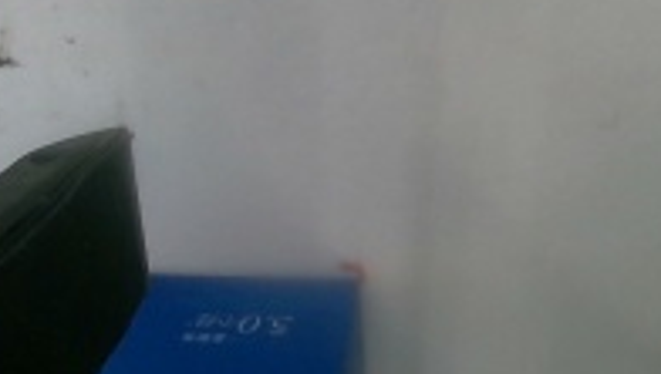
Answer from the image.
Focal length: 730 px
What is the depth value of the spot at (89, 348)? (Unit: cm) Answer: about 8.9 centimetres
Compute the norm of the vector from the spot at (625, 301) to the spot at (575, 190). (Unit: cm) Answer: about 4.9 centimetres
distance from camera to the spot at (625, 301)? (Unit: cm) Answer: about 25.5 centimetres
Distance from the spot at (477, 102) to the spot at (89, 348)? (Unit: cm) Answer: about 16.6 centimetres
How far is the spot at (595, 234) located from the spot at (531, 291)? (Unit: cm) Answer: about 3.1 centimetres
how far away is the spot at (531, 291) from the camera in this shot
(Unit: cm) Answer: about 25.8 centimetres
How far does the spot at (477, 102) lie from the point of view of this shot? (Unit: cm) Answer: about 23.0 centimetres
